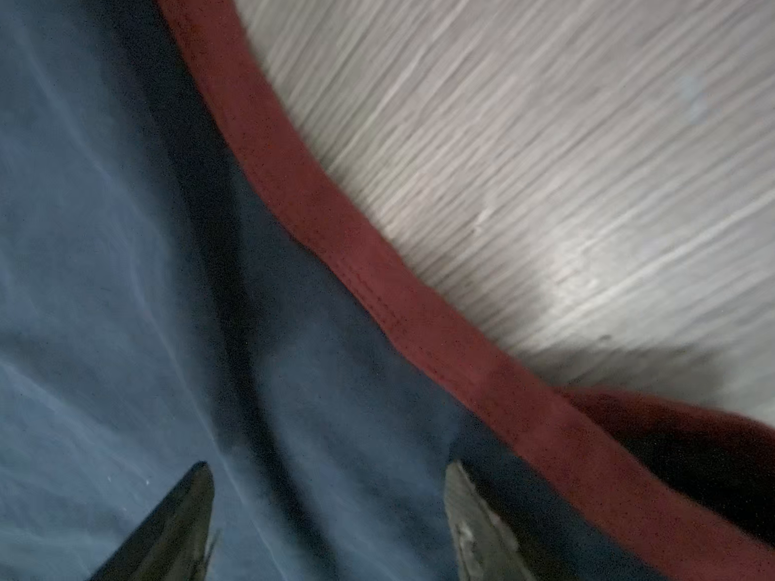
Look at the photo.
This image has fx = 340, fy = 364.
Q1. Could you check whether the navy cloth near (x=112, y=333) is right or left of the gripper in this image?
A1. Left

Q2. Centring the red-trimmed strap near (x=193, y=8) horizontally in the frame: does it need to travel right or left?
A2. Right

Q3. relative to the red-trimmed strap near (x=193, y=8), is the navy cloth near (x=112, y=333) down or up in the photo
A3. Down

